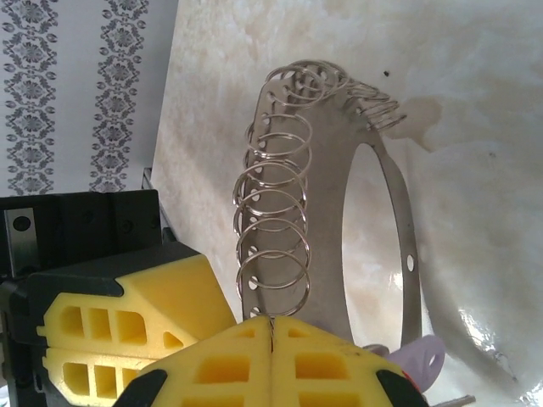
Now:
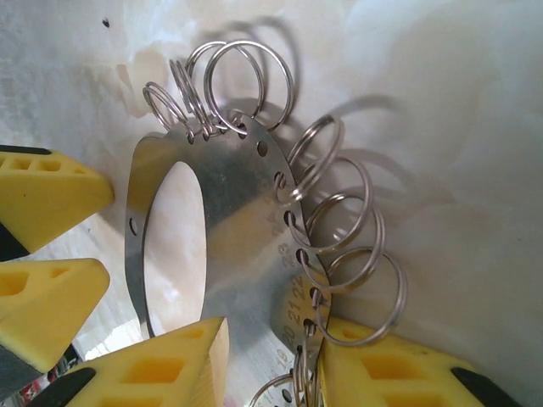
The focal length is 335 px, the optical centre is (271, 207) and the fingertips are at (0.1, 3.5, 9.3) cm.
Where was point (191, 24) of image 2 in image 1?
[479, 91]
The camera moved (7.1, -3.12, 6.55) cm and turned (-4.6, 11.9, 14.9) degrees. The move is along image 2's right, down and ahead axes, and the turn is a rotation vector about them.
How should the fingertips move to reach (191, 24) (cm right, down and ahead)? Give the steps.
Same point in image 1: (479, 91)
Lens distortion: small
Corrected for the turn = (479, 91) rotated by (4.6, -11.9, -14.9) degrees = (362, 33)
Parallax in x = 362 - 191 = 171 px
Pixels from centre = 362 - 271 = 91 px
Depth = (focal length · move right - pixels from centre · move ahead) / parallax = (335 · 7.1 - 91 · 6.55) / 171 = (2378.5 - 596.05) / 171 = 1782.45 / 171 = 10.4 cm
Right of the camera = (x - centre x) · depth / focal length = (191 - 271) · 10.4 / 335 = -2.5 cm
Down from the camera = (y - centre y) · depth / focal length = (24 - 207) · 10.4 / 335 = -5.7 cm
Offset = (right, down, depth) - fingertips = (-2.5, -5.7, 10.4) - (0.1, 3.5, 9.3) = (-2.6, -9.2, 1.1) cm
Between the fingers? no
